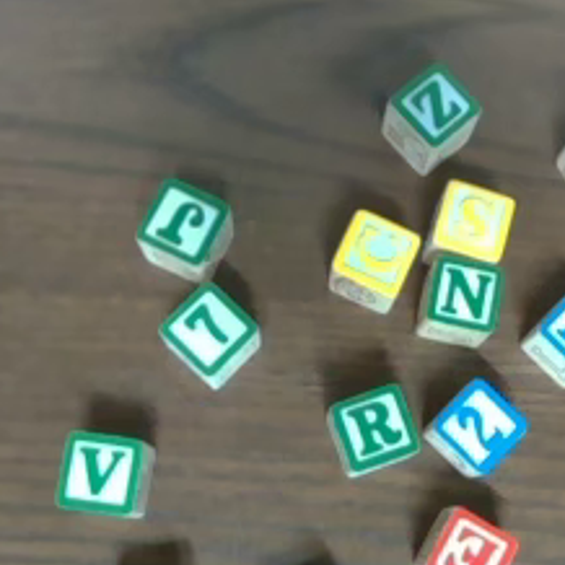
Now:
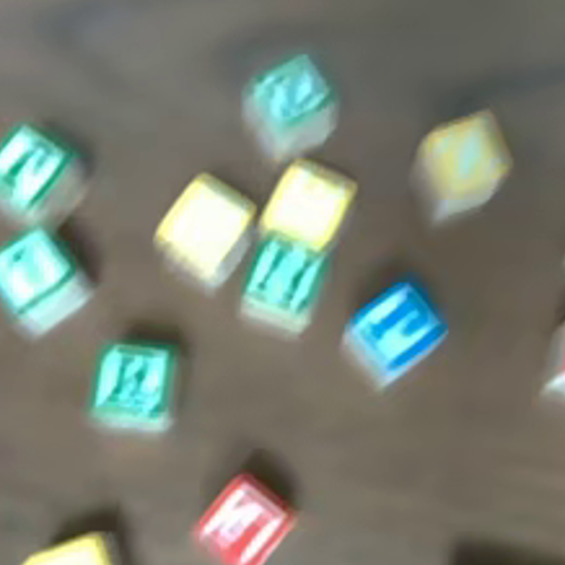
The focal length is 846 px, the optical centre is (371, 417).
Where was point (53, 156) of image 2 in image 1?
[211, 208]
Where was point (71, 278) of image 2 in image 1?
[254, 331]
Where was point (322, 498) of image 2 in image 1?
[523, 511]
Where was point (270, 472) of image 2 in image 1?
[470, 494]
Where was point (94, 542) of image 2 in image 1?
out of view
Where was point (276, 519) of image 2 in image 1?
[502, 542]
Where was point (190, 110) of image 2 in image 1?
[322, 136]
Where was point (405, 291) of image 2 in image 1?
out of view
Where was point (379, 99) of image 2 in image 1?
[507, 99]
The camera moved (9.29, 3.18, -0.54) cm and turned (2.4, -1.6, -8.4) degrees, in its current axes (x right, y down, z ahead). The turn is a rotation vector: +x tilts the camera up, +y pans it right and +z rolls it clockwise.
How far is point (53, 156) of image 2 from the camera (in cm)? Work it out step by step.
Match in image 1: (211, 208)
Lens distortion: small
With the camera's turn undone = (211, 208) rotated by (-2.4, 1.6, 8.4) degrees = (266, 227)
Parallax in x = 266 - 53 = 213 px
Pixels from centre = 266 - 371 = -105 px
Depth = (focal length × move right - pixels from centre × move ahead) / parallax = (846 × 9.29 - (-105) × (-0.54)) / 213 = (7859.34 - 56.7) / 213 = 7802.64 / 213 = 36.6 cm
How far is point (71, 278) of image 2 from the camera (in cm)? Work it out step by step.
Match in image 1: (254, 331)
Lens distortion: small
With the camera's turn undone = (254, 331) rotated by (-2.4, 1.6, 8.4) degrees = (289, 352)
Parallax in x = 289 - 71 = 218 px
Pixels from centre = 289 - 371 = -82 px
Depth = (focal length × move right - pixels from centre × move ahead) / parallax = (846 × 9.29 - (-82) × (-0.54)) / 218 = (7859.34 - 44.28) / 218 = 7815.06 / 218 = 35.8 cm
